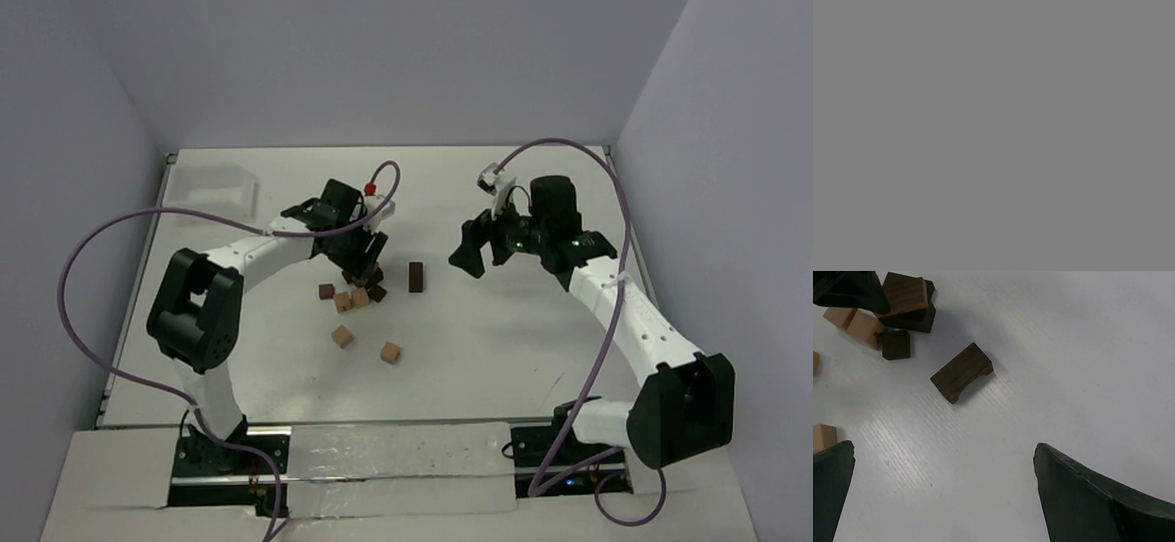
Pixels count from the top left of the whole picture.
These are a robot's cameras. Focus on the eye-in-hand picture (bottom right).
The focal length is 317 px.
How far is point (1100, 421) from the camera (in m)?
0.312
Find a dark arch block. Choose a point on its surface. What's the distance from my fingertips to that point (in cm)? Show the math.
Where the fingertips would meet: at (943, 449), depth ≈ 14.9 cm
Dark arch block: at (963, 373), depth ≈ 32.0 cm
Forward = object depth - fingertip depth = 32.0 - 14.9 = 17.1 cm
Right of the fingertips ≈ 1.5 cm
Down from the fingertips ≈ -5.6 cm
Distance = sqrt(forward^2 + right^2 + down^2) = sqrt(17.1^2 + 1.5^2 + (-5.6)^2) = 18.1 cm
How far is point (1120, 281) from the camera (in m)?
0.331
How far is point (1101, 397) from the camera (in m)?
0.315
